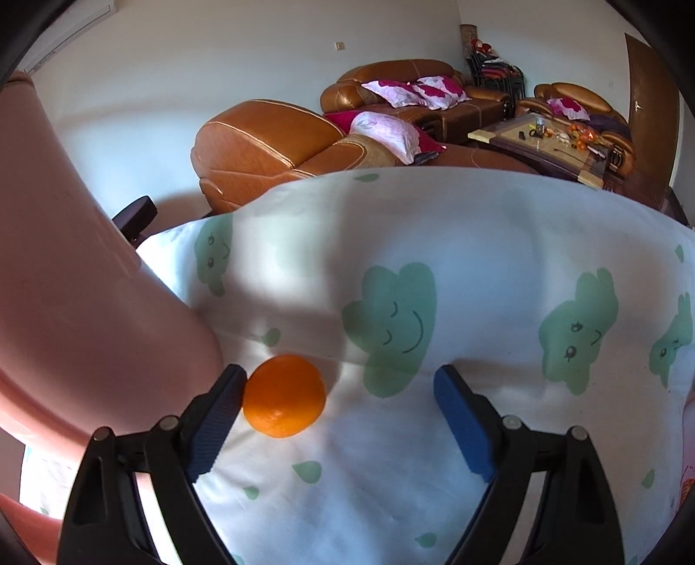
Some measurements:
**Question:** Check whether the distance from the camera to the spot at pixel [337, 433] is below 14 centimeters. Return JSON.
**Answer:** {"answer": true}

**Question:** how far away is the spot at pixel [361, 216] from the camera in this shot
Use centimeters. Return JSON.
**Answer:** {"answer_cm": 11.6}

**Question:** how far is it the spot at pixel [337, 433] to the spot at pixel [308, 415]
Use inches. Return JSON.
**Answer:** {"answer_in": 0.7}

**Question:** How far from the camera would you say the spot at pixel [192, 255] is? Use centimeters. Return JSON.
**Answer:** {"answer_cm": 16.7}

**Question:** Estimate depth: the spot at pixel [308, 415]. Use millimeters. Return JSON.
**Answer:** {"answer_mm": 107}

